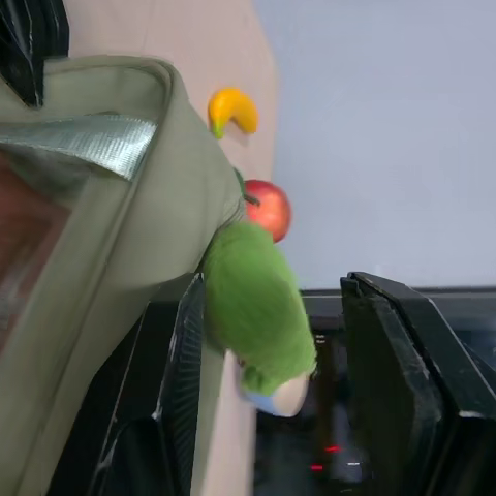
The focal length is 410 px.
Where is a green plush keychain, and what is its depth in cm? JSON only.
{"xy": [254, 305], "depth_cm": 11.4}
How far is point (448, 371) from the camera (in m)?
0.061
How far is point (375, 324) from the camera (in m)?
0.076
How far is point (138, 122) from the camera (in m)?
0.126
